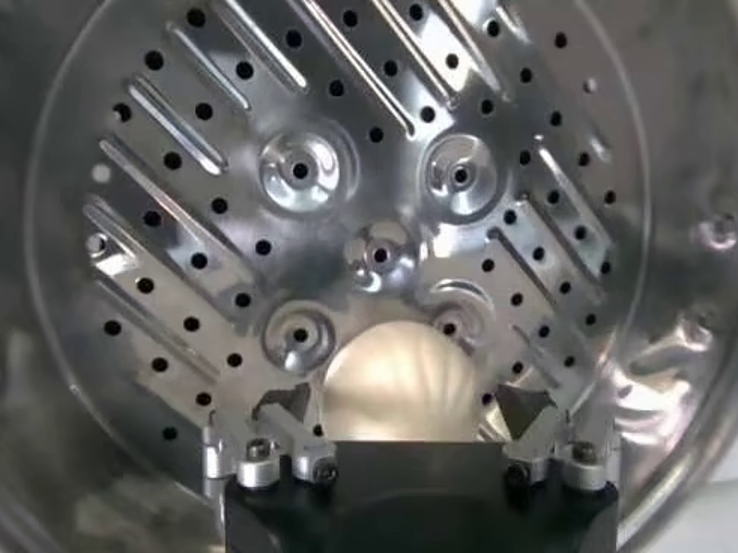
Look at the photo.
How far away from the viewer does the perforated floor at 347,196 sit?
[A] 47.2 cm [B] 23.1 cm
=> [B]
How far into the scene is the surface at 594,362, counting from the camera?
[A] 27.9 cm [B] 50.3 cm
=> [A]
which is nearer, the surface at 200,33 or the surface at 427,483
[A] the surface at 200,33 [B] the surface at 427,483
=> [B]
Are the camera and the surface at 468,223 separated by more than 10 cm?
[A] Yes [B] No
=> [A]
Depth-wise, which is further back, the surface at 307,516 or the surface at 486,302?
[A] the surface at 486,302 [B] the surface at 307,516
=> [A]
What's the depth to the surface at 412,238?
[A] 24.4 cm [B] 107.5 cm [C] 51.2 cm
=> [A]
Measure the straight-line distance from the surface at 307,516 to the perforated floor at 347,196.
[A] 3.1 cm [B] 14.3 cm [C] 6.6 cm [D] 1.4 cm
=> [B]
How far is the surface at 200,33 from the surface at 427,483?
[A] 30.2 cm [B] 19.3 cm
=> [B]
